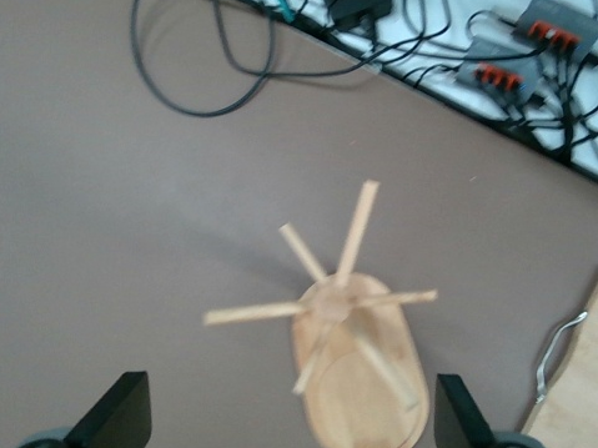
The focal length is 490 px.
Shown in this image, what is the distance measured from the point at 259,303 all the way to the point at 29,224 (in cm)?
31.6

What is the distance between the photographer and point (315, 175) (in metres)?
0.61

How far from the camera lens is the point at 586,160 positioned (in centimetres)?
58.1

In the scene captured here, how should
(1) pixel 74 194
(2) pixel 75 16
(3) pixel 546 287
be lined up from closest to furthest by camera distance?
1. (3) pixel 546 287
2. (1) pixel 74 194
3. (2) pixel 75 16

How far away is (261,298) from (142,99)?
1.008 feet

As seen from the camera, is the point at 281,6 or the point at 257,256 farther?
the point at 281,6

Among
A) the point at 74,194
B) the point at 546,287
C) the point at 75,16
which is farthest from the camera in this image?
the point at 75,16

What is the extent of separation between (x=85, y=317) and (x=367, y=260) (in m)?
0.35

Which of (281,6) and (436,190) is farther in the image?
(281,6)

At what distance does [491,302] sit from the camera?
1.838ft

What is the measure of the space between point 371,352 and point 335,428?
0.09m

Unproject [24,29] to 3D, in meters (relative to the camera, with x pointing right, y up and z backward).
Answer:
(-0.380, 0.270, -0.680)

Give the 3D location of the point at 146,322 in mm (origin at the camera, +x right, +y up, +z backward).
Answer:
(-185, -120, -599)

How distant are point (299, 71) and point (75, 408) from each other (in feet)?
1.64

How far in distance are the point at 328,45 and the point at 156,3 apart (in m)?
0.25

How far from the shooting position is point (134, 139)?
63.9 cm

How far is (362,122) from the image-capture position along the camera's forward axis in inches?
24.07

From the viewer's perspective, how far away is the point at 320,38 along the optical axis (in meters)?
0.64

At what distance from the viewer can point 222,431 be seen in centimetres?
57.0

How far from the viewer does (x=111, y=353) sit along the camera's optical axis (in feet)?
1.96

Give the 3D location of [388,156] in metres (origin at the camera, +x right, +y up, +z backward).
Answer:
(0.113, 0.084, -0.601)

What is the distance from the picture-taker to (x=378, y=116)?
2.002ft

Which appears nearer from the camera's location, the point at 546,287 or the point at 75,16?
the point at 546,287
